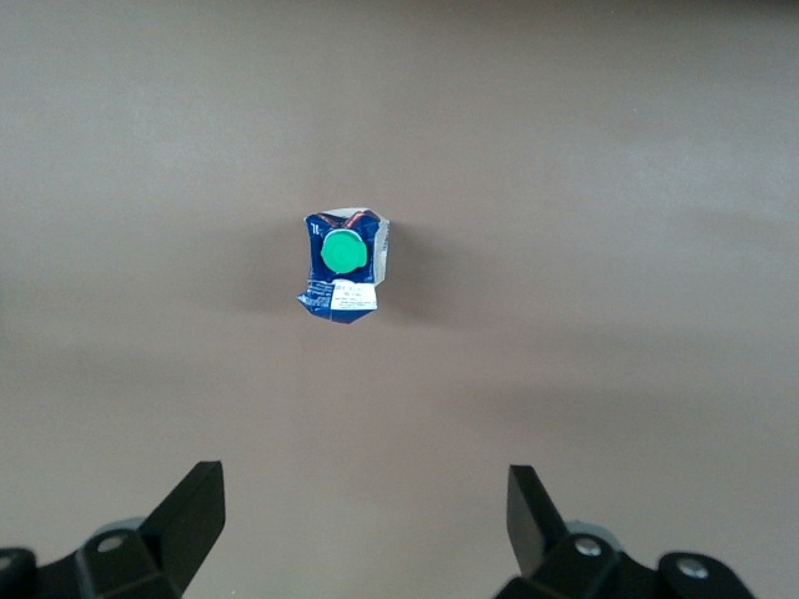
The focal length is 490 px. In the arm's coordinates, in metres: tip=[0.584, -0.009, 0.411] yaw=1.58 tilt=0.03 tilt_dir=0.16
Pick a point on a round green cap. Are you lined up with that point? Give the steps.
Round green cap: pixel (342, 246)
Spot straight below the gripper: (388, 300)
Gap right in the image ≈ -0.031 m
Gap up in the image ≈ 0.071 m
Image right, in the arm's axes = (cos(yaw), sin(yaw)) = (cos(1.58), sin(1.58)) = (-0.009, 1.000)
Image up, in the arm's axes = (-sin(yaw), cos(yaw)) = (-1.000, -0.009)
Move = gap right × image right + gap up × image up = -0.031 × (-0.009, 1.000) + 0.071 × (-1.000, -0.009) = (-0.071, -0.032) m
Goal = tip + move = (0.584, -0.009) + (-0.071, -0.032) = (0.513, -0.041) m
Length of the move = √((-0.071)² + (-0.032)²) = 0.078 m
Lined up (within 0.02 m)? 0.078 ≥ 0.02, so no
